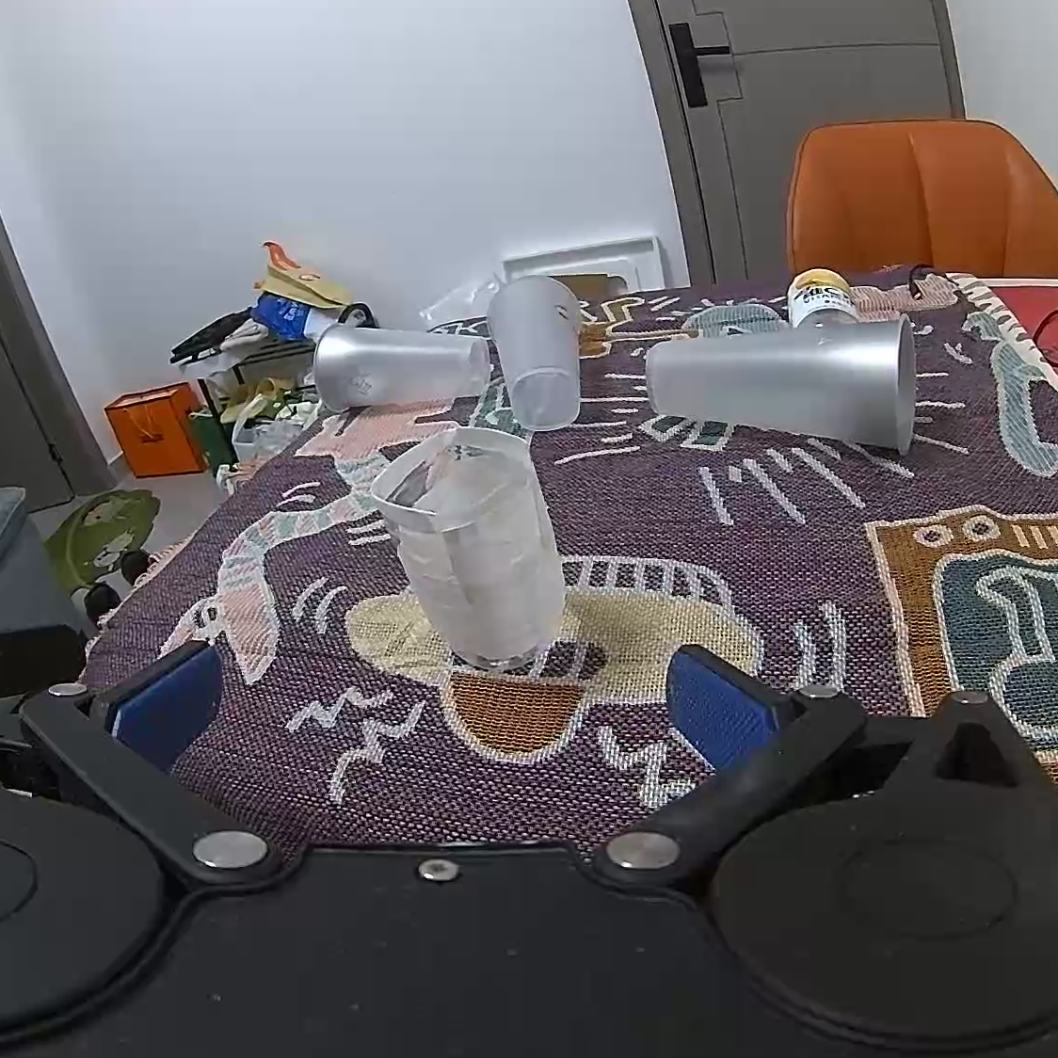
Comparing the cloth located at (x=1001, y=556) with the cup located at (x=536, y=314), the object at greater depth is the cup.
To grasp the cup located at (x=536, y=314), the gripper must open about 0.064 metres.
